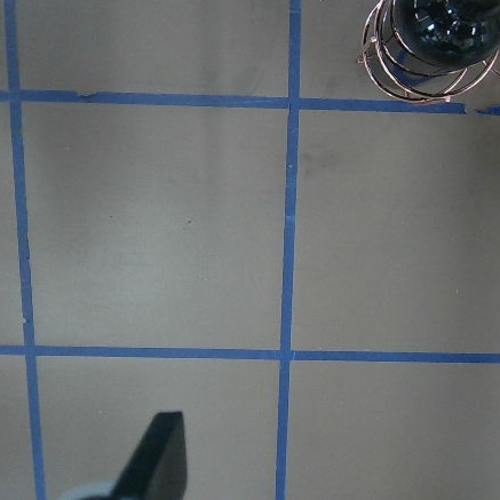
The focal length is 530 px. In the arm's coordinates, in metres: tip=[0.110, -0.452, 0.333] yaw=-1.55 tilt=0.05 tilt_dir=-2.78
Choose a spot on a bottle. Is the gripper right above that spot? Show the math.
Bottle: at (454, 8)
Spot straight below the gripper: (311, 239)
Gap right in the picture ≈ 0.073 m
Gap up in the picture ≈ 0.157 m
Picture right, in the arm's axes = (cos(yaw), sin(yaw)) = (cos(-1.55), sin(-1.55)) = (0.021, -1.000)
Picture up, in the arm's axes = (-sin(yaw), cos(yaw)) = (1.000, 0.021)
Move = gap right × picture right + gap up × picture up = 0.073 × (0.021, -1.000) + 0.157 × (1.000, 0.021) = (0.159, -0.070) m
Goal = tip + move = (0.110, -0.452) + (0.159, -0.070) = (0.269, -0.522) m
Distance to move = √(0.159² + (-0.070)²) = 0.174 m
Lined up (within 0.02 m)? 0.174 ≥ 0.02, so no
